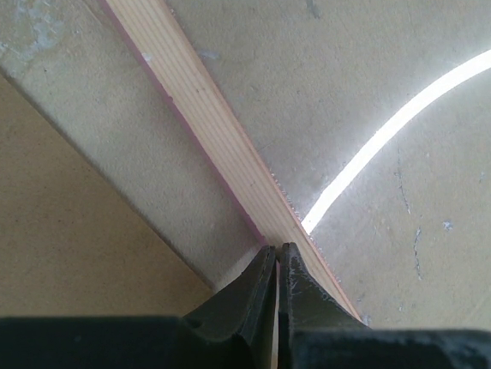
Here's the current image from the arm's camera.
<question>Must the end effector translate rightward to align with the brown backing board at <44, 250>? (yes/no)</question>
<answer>No.</answer>
